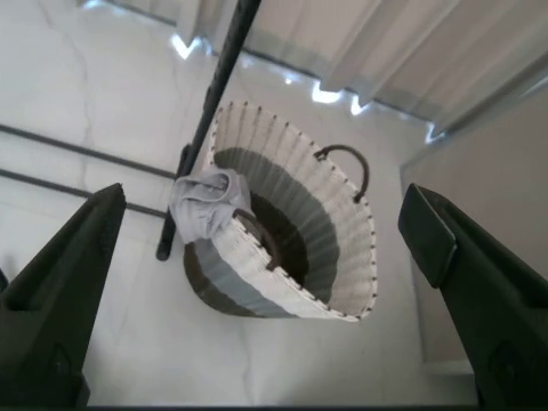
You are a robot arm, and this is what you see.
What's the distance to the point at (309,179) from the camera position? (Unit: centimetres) Looking through the camera, the point at (309,179) is about 96 cm away.
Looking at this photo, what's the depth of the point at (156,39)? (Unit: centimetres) From where the picture was taken, the point at (156,39) is about 141 cm away.
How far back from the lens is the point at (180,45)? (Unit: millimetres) The distance from the camera to the point at (180,45) is 1440 mm.
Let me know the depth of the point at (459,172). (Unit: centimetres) From the lens, the point at (459,172) is about 137 cm away.
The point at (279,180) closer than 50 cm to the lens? No
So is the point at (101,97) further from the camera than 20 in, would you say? Yes
